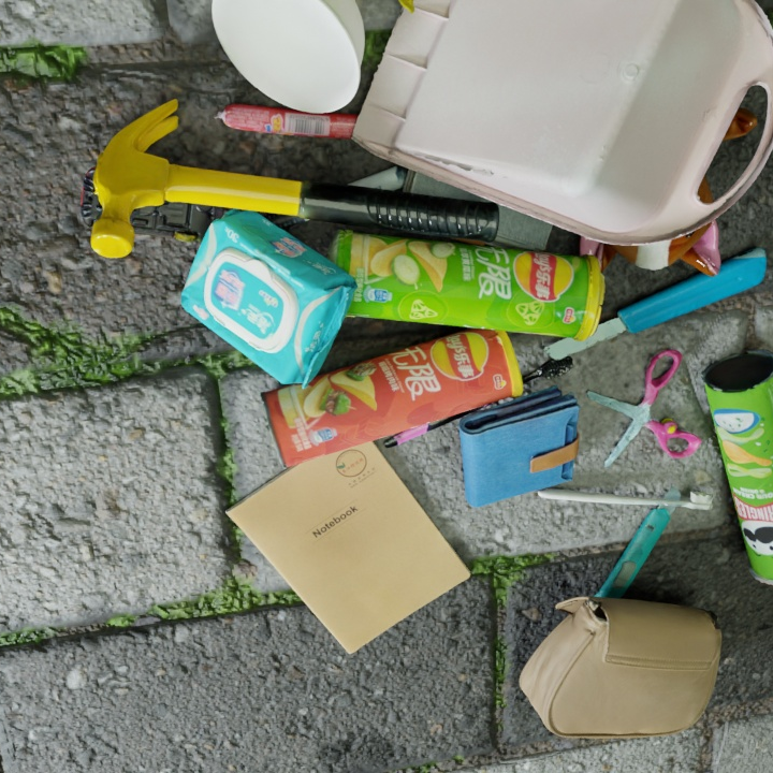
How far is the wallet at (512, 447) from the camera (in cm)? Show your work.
Opposite edges: (462, 461), (577, 429)
True size parallel to the image plane ≈ 10.7 cm
Apparent size = √((577 - 462)² + (461 - 429)²) = 119 px
Focal length ≈ 990 px
Depth = focal length · true size / apparent size = 990 · 10.7 / 119 = 89.0 cm
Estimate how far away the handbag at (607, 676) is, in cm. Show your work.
Opposite edges: (522, 669), (718, 669)
True size parallel to the image plane ≈ 19.8 cm
Apparent size = 718 - 522 = 196 px
Depth = focal length · true size / apparent size = 990 · 19.8 / 196 = 100.0 cm
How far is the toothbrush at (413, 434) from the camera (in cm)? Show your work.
Opposite edges: (383, 442), (571, 359)
True size parallel to the image plane ≈ 18.8 cm
Apparent size = √((571 - 383)² + (442 - 359)²) = 206 px
Depth = focal length · true size / apparent size = 990 · 18.8 / 206 = 90.3 cm
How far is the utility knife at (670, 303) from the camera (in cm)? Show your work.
Opposite edges: (545, 352), (766, 262)
True size parallel to the image plane ≈ 21.5 cm
Apparent size = √((766 - 545)² + (352 - 262)²) = 239 px
Depth = focal length · true size / apparent size = 990 · 21.5 / 239 = 89.1 cm
